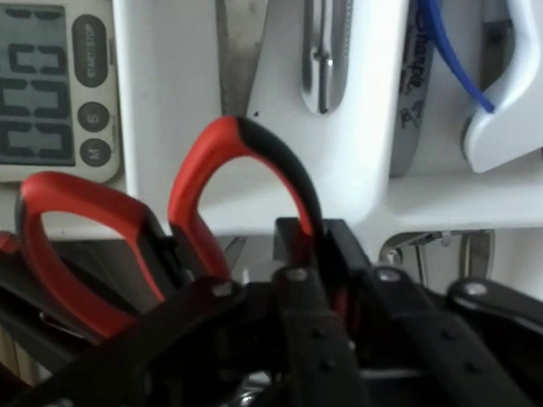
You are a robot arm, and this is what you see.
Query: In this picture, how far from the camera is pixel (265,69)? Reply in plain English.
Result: Along the camera's viewing axis, pixel (265,69) is 22.1 cm out.
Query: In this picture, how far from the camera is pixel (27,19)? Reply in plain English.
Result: Along the camera's viewing axis, pixel (27,19) is 19.0 cm out.
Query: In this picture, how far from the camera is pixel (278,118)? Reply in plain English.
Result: Along the camera's viewing axis, pixel (278,118) is 23.0 cm out.
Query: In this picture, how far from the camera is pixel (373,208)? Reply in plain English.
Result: Along the camera's viewing axis, pixel (373,208) is 21.2 cm out.
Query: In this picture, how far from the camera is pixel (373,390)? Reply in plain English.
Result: Along the camera's viewing axis, pixel (373,390) is 9.4 cm out.
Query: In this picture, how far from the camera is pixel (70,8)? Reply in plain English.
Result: Along the camera's viewing axis, pixel (70,8) is 19.0 cm out.
